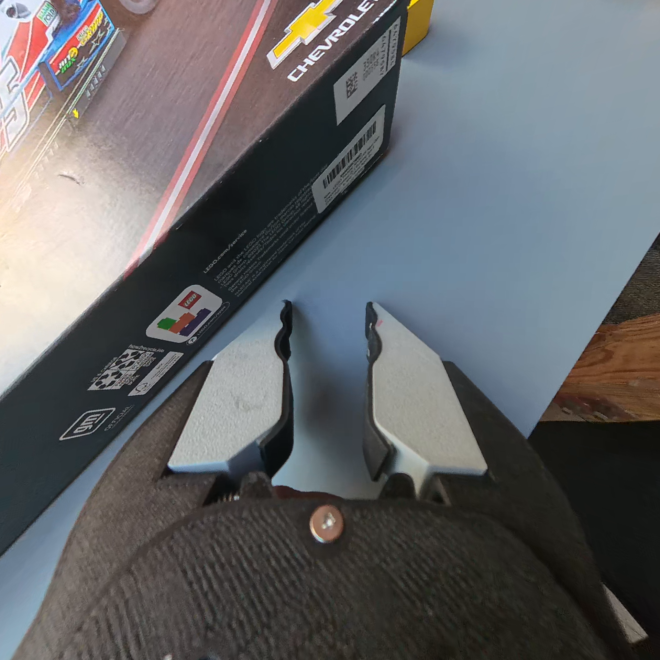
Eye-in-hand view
From the camera's point of view, is the surface at x=223, y=400 or the surface at x=415, y=323 farther away? Answer: The surface at x=415, y=323
Need depth of the surface at x=481, y=431 from the camera. Use centimetres. Don't use digits. Answer: Seven centimetres
Work out how far the surface at x=61, y=234 is from the camera's viewpoint. Use centimetres. Don't use digits. Answer: Ten centimetres
What is the true 3D distance from the surface at x=370, y=72 to the surface at x=415, y=323, in centimetres? Don't use digits. Answer: Eleven centimetres
depth from camera for the surface at x=399, y=520
Use centimetres. Don't use digits. Answer: Five centimetres
